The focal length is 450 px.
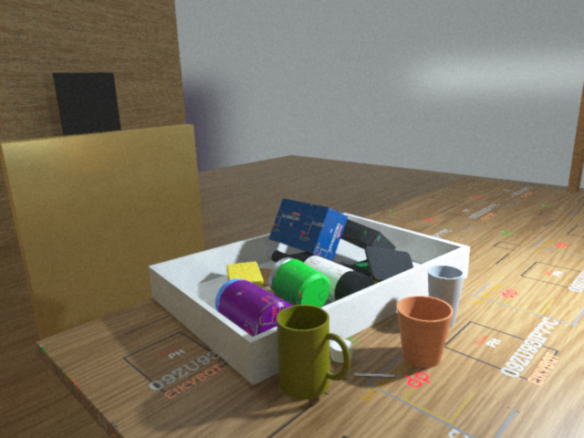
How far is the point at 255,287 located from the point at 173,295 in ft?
0.599

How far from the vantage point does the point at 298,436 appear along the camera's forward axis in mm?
585

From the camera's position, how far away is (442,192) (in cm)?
185.0

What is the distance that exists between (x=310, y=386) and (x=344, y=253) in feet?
1.930

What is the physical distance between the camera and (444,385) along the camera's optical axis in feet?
2.214

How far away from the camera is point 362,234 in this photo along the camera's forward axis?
1038mm

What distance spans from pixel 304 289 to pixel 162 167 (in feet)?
4.925

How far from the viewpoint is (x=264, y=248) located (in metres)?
1.146

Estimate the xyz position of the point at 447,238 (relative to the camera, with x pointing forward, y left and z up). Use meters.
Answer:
(1.303, -0.453, -0.057)

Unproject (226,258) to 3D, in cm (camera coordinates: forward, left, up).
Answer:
(108.0, 15.8, -9.6)

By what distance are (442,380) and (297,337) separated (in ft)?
0.800

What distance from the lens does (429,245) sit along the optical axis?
1096 millimetres

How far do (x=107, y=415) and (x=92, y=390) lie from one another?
73 millimetres

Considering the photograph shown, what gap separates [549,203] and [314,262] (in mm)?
1136

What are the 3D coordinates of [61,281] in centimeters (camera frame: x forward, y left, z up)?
(188.0, 96.9, -26.3)

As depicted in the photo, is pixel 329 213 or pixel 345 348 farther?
pixel 329 213

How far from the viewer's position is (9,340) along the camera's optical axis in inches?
79.92

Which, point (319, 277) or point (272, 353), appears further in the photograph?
point (319, 277)

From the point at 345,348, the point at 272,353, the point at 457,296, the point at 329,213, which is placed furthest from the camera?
the point at 329,213

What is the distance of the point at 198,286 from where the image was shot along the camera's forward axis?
3.393 ft

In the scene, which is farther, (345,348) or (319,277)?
(319,277)

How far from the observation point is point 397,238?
46.14 inches

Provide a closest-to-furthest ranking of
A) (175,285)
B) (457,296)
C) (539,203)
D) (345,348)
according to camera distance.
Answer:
(345,348)
(457,296)
(175,285)
(539,203)
